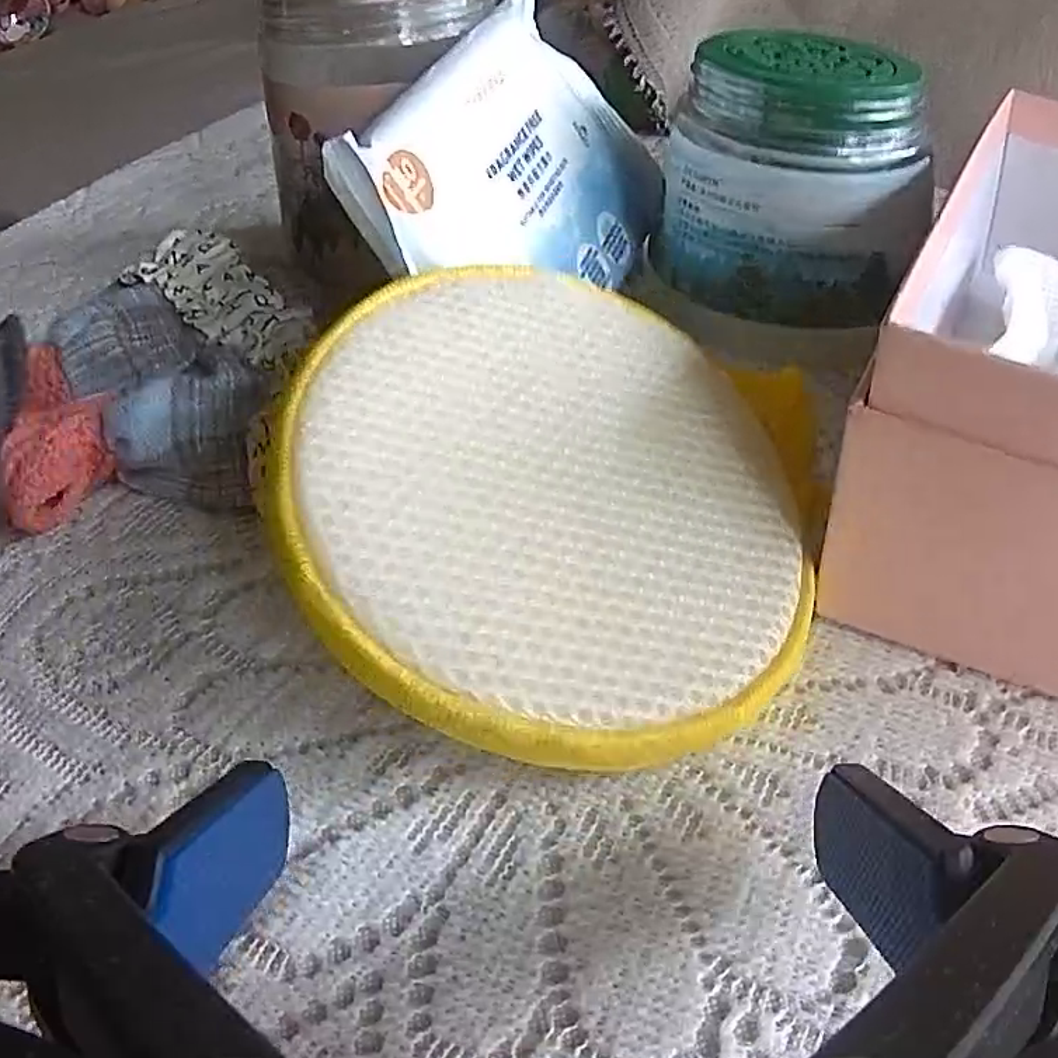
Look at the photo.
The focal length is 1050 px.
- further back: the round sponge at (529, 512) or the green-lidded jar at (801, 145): the green-lidded jar
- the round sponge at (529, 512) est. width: 10.7cm
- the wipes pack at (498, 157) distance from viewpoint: 24.7cm
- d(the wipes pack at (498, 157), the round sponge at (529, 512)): 10.6cm
